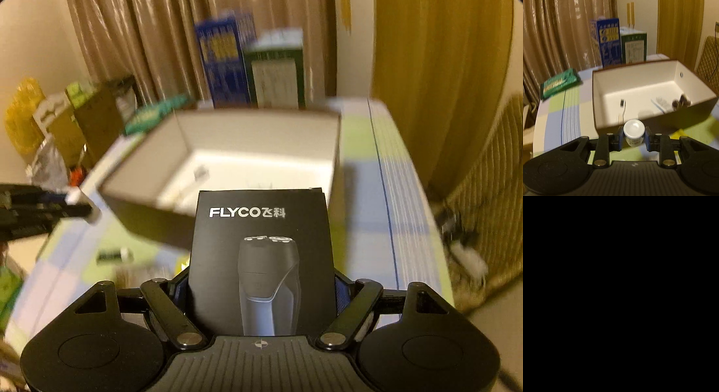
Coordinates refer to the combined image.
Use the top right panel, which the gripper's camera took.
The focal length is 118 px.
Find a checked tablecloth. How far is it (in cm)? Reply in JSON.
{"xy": [557, 119], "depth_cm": 36.6}
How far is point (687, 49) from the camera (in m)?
0.873
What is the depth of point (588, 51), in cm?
130.2
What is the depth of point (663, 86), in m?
0.494
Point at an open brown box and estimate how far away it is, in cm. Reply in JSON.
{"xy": [667, 119], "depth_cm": 25.3}
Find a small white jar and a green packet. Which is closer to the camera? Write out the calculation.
Small white jar: at (634, 132), depth ≈ 12.2 cm
Green packet: at (558, 82), depth ≈ 46.4 cm
Depths: 12.2 < 46.4
Answer: small white jar
